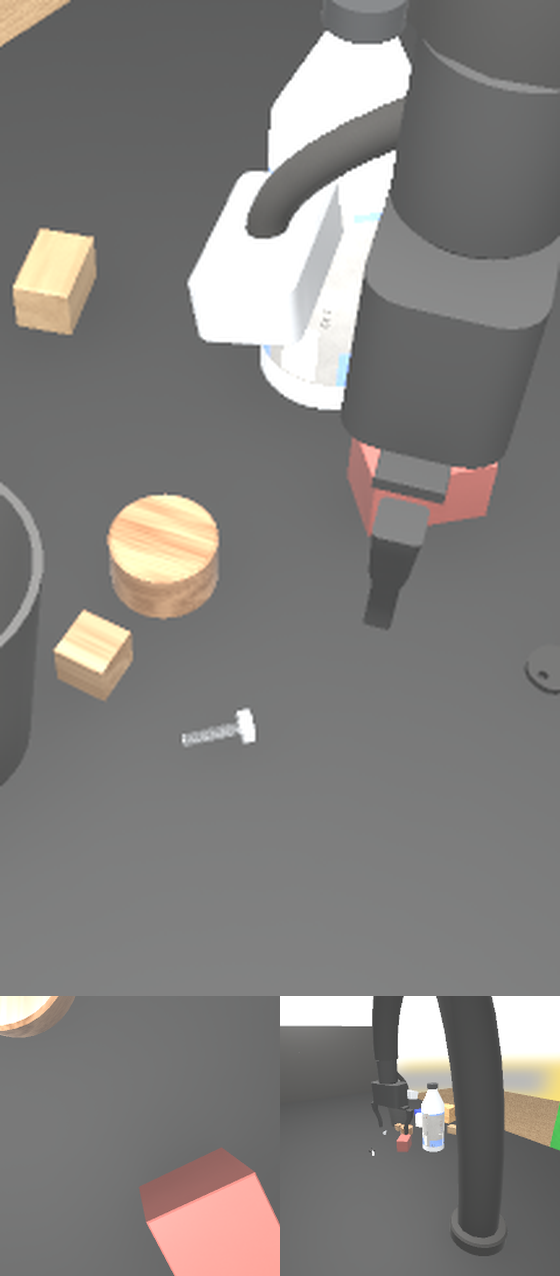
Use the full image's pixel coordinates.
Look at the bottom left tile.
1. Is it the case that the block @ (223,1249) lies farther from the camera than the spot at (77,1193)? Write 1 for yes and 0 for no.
0
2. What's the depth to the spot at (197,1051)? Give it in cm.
It's about 13.5 centimetres away.
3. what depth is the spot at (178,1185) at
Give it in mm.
It's 125 millimetres away.
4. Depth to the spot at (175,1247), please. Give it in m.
Roughly 0.110 metres from the viewpoint.
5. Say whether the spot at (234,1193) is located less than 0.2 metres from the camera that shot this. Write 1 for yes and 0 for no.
1
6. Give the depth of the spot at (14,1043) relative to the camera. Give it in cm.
About 13.0 centimetres from the camera.
